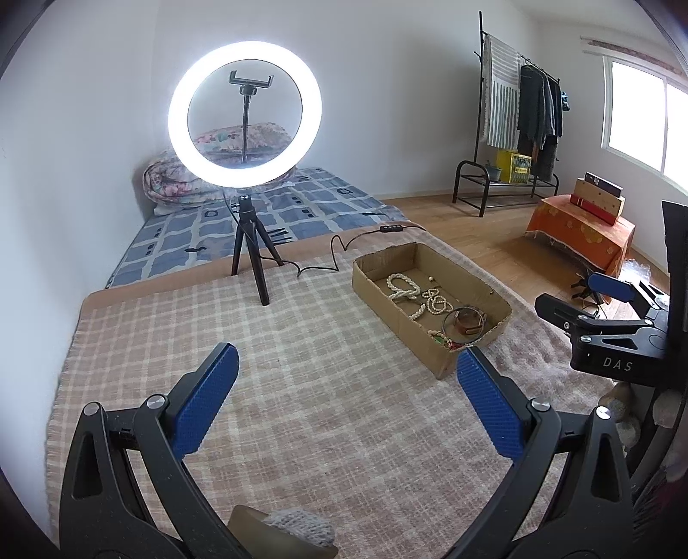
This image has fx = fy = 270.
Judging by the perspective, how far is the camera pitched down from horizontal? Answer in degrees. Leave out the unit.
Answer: 34
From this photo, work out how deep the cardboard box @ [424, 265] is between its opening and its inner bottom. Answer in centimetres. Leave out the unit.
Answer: 5.8
